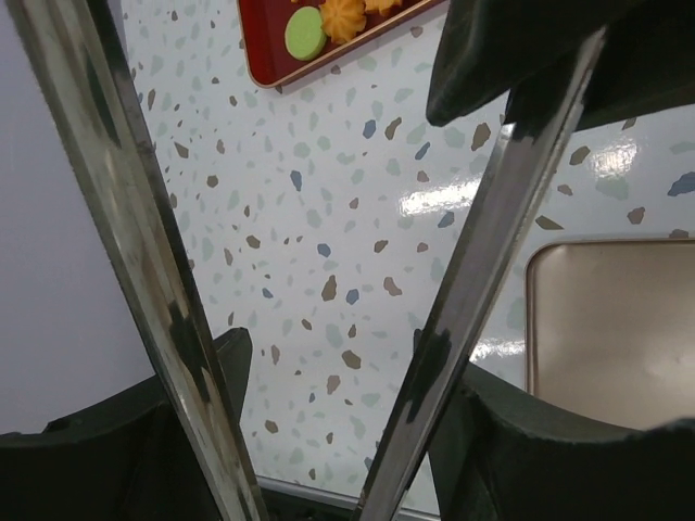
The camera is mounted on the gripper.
Taking 0.2 m as the threshold, is the flat brown tray at 619,326 beyond it from the camera? Answer yes or no.
yes

How far is the spot at 529,282 beyond the spot at 133,411 as seen from the camera?
0.217 m

Say the depth of the spot at 520,201.
0.061 m

I'd like the distance from the camera to the spot at 442,351.
0.072 m

